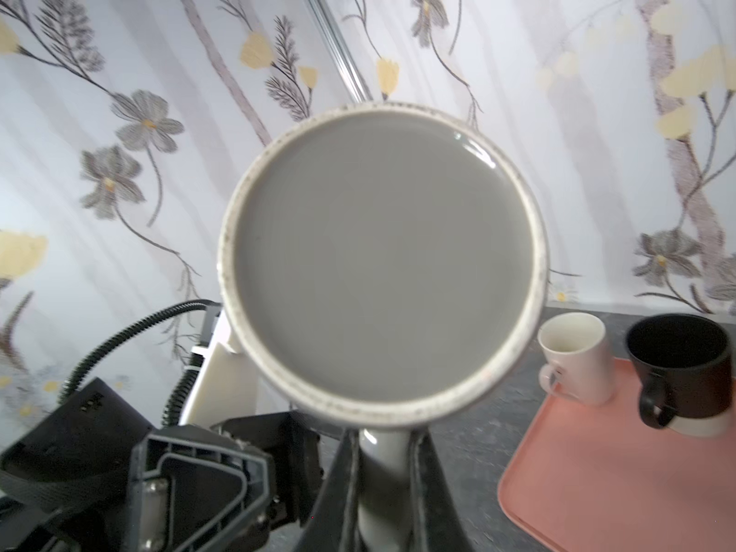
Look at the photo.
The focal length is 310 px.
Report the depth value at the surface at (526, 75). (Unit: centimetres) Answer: 49.7
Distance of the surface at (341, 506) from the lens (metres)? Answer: 0.062
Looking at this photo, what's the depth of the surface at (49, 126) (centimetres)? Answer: 53.1
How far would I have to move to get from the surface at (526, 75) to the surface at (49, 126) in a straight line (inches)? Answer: 31.0
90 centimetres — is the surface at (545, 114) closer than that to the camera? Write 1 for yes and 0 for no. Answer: 1
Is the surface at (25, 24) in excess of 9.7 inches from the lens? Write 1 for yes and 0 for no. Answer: 1
